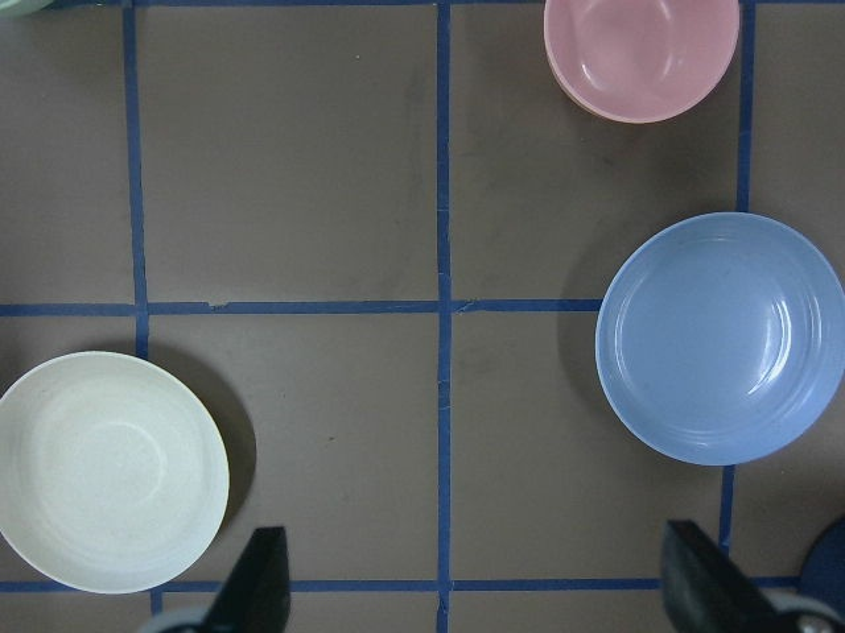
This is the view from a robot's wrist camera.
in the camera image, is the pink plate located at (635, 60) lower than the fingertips No.
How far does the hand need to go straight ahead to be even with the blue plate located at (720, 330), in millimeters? Around 342 mm to go.
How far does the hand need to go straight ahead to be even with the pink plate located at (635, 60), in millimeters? Around 338 mm to go.
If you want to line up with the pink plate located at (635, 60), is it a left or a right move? It's right for the pink plate located at (635, 60).
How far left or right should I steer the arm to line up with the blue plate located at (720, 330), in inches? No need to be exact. About 9 in to the right.
